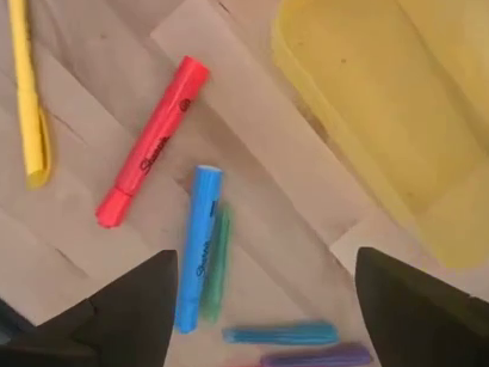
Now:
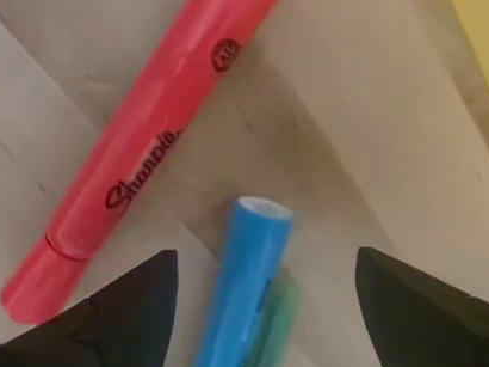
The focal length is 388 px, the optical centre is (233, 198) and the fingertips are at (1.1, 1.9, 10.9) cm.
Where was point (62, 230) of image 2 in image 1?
[122, 180]
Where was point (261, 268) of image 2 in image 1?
[209, 194]
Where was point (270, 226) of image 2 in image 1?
[212, 174]
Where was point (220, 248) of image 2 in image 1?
[191, 189]
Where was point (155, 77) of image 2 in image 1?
[158, 114]
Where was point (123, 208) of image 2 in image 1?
[147, 170]
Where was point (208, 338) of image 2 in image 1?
[188, 233]
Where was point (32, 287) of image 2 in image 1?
[111, 207]
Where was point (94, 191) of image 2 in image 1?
[135, 162]
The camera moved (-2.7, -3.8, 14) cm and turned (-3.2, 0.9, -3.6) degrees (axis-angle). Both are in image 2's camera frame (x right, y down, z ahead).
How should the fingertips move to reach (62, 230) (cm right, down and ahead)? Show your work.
Match in image 1: (122, 180)
Lens distortion: small
Corrected for the turn = (122, 180) rotated by (3.2, -0.9, 3.6) degrees = (117, 151)
Parallax in y = 151 − 230 = -79 px
Pixels from centre = 151 − 198 = -47 px
Depth = (focal length × move down − pixels from centre × move ahead) ÷ parallax = (388 × (-3.8) − (-47) × 14) ÷ (-79) = (-1474.4 − (-658)) ÷ (-79) = -816.4 ÷ (-79) = 10.3 cm
Right of the camera = (x − centre x) × depth ÷ focal length = (62 − 233) × 10.3 ÷ 388 = -4.5 cm
Down from the camera = (y − centre y) × depth ÷ focal length = (230 − 198) × 10.3 ÷ 388 = 0.8 cm
Offset = (right, down, depth) − fingertips = (-4.5, 0.8, 10.3) − (1.1, 1.9, 10.9) = (-5.6, -1.1, -0.6) cm
If I closed now, would that point be between the fingertips? no
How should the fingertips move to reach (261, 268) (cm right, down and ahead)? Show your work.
Match in image 1: (209, 194)
Lens distortion: small
Corrected for the turn = (209, 194) rotated by (3.2, -0.9, 3.6) degrees = (204, 171)
Parallax in y = 171 − 268 = -97 px
Pixels from centre = 171 − 198 = -27 px
Depth = (focal length × move down − pixels from centre × move ahead) ÷ parallax = (388 × (-3.8) − (-27) × 14) ÷ (-97) = (-1474.4 − (-378)) ÷ (-97) = -1096.4 ÷ (-97) = 11.3 cm
Right of the camera = (x − centre x) × depth ÷ focal length = (261 − 233) × 11.3 ÷ 388 = 0.8 cm
Down from the camera = (y − centre y) × depth ÷ focal length = (268 − 198) × 11.3 ÷ 388 = 2.0 cm
Offset = (right, down, depth) − fingertips = (0.8, 2.0, 11.3) − (1.1, 1.9, 10.9) = (-0.3, 0.1, 0.4) cm
If I closed now, would that point be between the fingertips? yes
